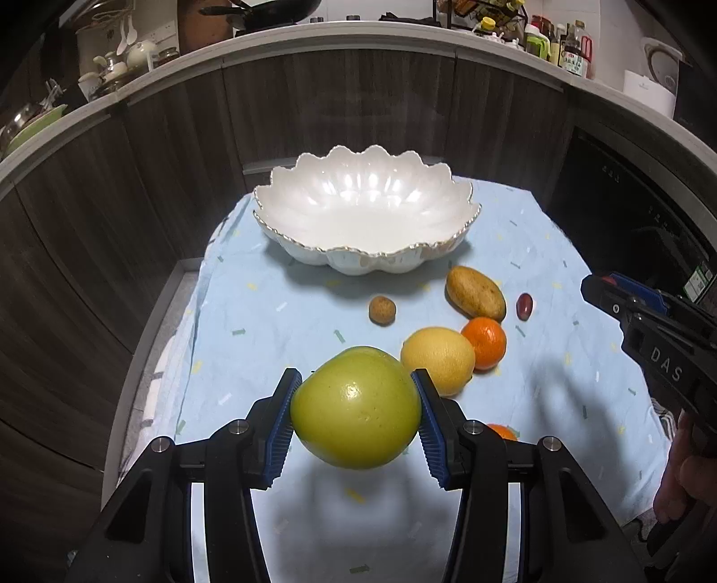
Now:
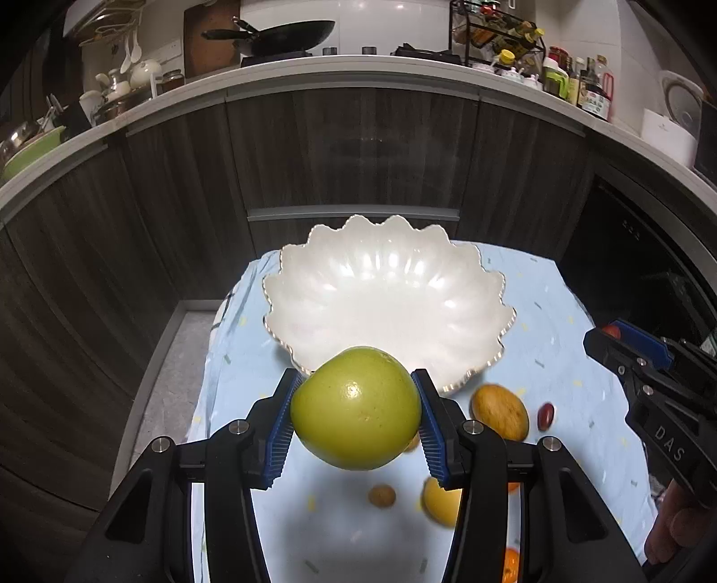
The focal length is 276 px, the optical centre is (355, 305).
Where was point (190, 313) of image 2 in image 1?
[188, 273]
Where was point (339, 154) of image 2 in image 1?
[327, 108]
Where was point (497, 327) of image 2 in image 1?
[465, 221]
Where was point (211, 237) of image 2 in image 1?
[208, 192]
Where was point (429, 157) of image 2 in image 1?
[411, 109]
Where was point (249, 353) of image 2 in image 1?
[241, 254]
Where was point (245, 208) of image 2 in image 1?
[240, 163]
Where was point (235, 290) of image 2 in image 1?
[230, 214]
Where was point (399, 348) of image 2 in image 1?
[377, 243]
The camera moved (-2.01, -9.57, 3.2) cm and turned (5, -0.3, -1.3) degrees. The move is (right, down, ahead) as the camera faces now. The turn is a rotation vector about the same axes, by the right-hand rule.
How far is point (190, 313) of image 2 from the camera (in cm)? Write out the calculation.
In image 1: (188, 273)
Lens distortion: too large to triangulate
Depth by eye ≈ 98.8 cm
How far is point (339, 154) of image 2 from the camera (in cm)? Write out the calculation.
In image 1: (327, 108)
Lens distortion: too large to triangulate
Depth by eye ≈ 57.5 cm
